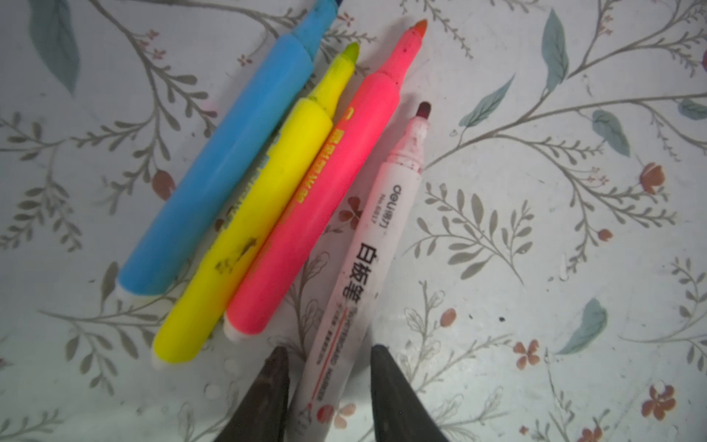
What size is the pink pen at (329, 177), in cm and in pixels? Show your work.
Real span ≈ 12.3 cm
Edges: (232, 340), (424, 20)
Apparent span = √((424 − 232)² + (340 − 20)²) = 373 px
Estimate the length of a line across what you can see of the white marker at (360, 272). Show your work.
Real span ≈ 1.5 cm
Edges: (343, 266), (383, 281)
Apparent span = √((383 − 343)² + (281 − 266)²) = 43 px
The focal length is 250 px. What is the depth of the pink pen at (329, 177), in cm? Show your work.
Distance from the camera = focal length × real span / apparent span = 250 × 12.3 / 373 = 8.2 cm
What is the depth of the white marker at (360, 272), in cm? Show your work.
Distance from the camera = focal length × real span / apparent span = 250 × 1.5 / 43 = 8.7 cm
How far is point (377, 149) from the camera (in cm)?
9.7
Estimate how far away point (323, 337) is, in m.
0.09
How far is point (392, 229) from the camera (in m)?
0.09
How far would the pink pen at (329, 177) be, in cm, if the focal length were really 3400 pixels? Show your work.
Distance from the camera = focal length × real span / apparent span = 3400 × 12.3 / 373 = 112.1 cm
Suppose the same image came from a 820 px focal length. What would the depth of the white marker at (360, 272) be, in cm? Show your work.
Distance from the camera = focal length × real span / apparent span = 820 × 1.5 / 43 = 28.6 cm
